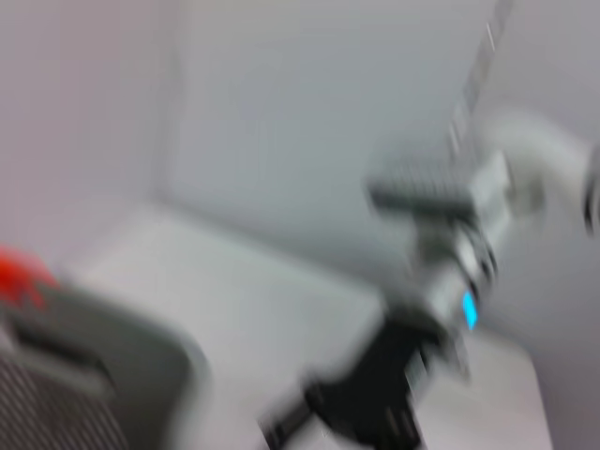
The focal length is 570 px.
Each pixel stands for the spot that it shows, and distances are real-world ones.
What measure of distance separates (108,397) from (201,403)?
0.189 m

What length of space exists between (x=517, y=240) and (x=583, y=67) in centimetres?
23.0

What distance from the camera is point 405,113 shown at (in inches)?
29.86

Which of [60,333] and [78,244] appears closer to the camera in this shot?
[60,333]

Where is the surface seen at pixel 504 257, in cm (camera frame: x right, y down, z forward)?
(28.9, 4.0, 78.7)

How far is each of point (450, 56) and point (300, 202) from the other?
0.928 ft

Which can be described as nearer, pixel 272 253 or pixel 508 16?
pixel 508 16

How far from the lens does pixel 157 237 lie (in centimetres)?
77.2

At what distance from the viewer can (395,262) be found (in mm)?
838

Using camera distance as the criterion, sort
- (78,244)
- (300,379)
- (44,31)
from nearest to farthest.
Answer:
(44,31)
(300,379)
(78,244)

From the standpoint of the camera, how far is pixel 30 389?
0.379m

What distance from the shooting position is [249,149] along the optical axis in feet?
2.713

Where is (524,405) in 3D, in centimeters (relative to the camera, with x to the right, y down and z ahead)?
(27.3, 21.0, 68.4)

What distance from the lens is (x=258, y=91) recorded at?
79.2 centimetres

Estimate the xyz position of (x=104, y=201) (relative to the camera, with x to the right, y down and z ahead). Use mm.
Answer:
(-238, -35, 723)

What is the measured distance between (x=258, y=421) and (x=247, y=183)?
0.395 metres

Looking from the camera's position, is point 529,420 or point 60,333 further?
point 529,420

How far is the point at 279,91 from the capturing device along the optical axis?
2.576ft

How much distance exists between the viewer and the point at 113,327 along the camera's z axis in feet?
1.132

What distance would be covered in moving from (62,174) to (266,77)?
1.004 feet

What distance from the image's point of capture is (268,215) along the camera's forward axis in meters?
0.858

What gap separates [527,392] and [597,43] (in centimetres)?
42.4

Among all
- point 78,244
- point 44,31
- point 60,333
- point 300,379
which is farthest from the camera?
point 78,244
